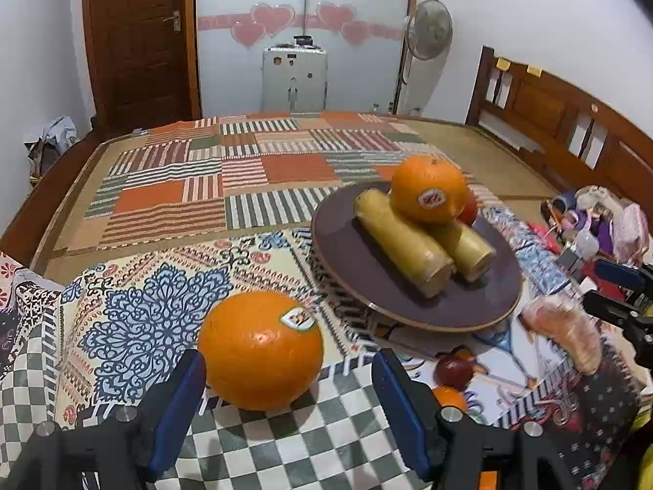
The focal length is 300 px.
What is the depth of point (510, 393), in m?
0.161
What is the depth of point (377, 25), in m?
1.500
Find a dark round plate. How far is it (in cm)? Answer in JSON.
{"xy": [345, 249], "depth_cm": 24.0}
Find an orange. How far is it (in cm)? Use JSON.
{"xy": [258, 342], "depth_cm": 13.3}
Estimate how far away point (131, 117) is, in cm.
209.9
